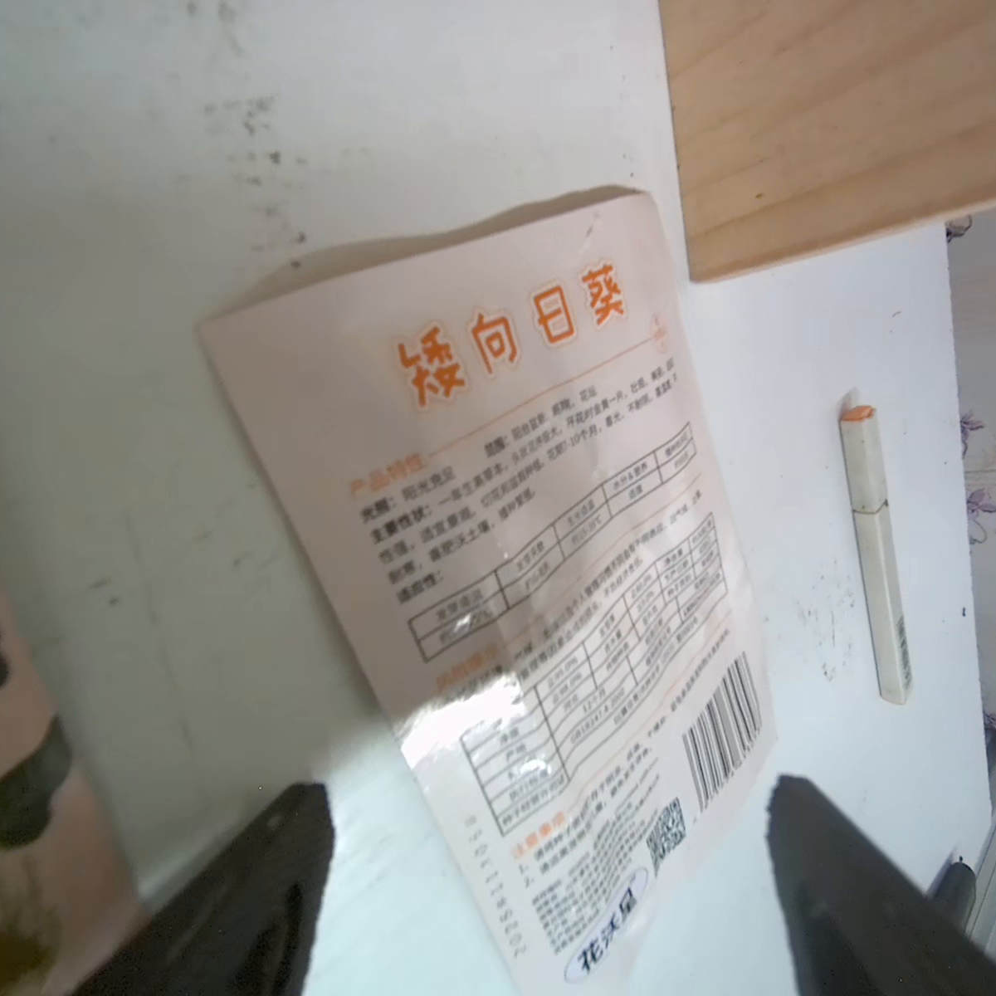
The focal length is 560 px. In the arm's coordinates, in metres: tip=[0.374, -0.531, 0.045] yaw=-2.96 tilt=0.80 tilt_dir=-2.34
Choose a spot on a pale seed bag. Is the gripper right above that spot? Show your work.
Pale seed bag: at (544, 516)
Going straight down, the gripper lands at: (465, 743)
Error right in the image ≈ 0.020 m
Error up in the image ≈ 0.043 m
Image right, in the arm's axes = (cos(yaw), sin(yaw)) = (cos(-2.96), sin(-2.96)) = (-0.984, -0.181)
Image up, in the arm's axes = (-sin(yaw), cos(yaw)) = (0.181, -0.984)
Move = error right × image right + error up × image up = 0.020 × (-0.984, -0.181) + 0.043 × (0.181, -0.984) = (-0.012, -0.046) m
Goal = tip + move = (0.374, -0.531) + (-0.012, -0.046) = (0.362, -0.577) m
Length of the move = √((-0.012)² + (-0.046)²) = 0.048 m
Lined up (within 0.02 m)? 0.048 ≥ 0.02, so no
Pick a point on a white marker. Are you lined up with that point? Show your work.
White marker: at (877, 559)
Going straight down, the gripper lands at: (465, 743)
Error right in the image ≈ 0.189 m
Error up in the image ≈ 0.018 m
Image right, in the arm's axes = (cos(yaw), sin(yaw)) = (cos(-2.96), sin(-2.96)) = (-0.984, -0.181)
Image up, in the arm's axes = (-sin(yaw), cos(yaw)) = (0.181, -0.984)
Move = error right × image right + error up × image up = 0.189 × (-0.984, -0.181) + 0.018 × (0.181, -0.984) = (-0.183, -0.052) m
Goal = tip + move = (0.374, -0.531) + (-0.183, -0.052) = (0.191, -0.583) m
Length of the move = √((-0.183)² + (-0.052)²) = 0.190 m
Lined up (within 0.02 m)? 0.190 ≥ 0.02, so no
